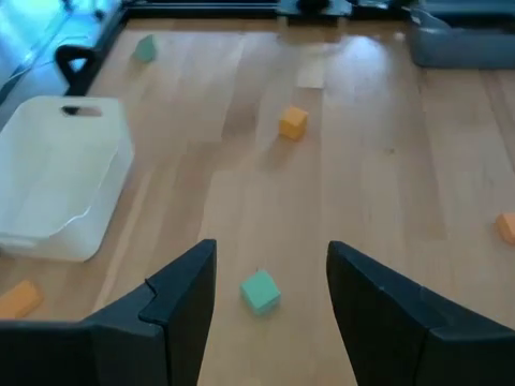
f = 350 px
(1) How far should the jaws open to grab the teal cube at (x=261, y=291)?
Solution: roughly 3.3 centimeters
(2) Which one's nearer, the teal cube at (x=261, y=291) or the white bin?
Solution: The teal cube is nearer.
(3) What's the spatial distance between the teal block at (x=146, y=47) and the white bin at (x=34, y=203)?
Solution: roughly 33.4 centimeters
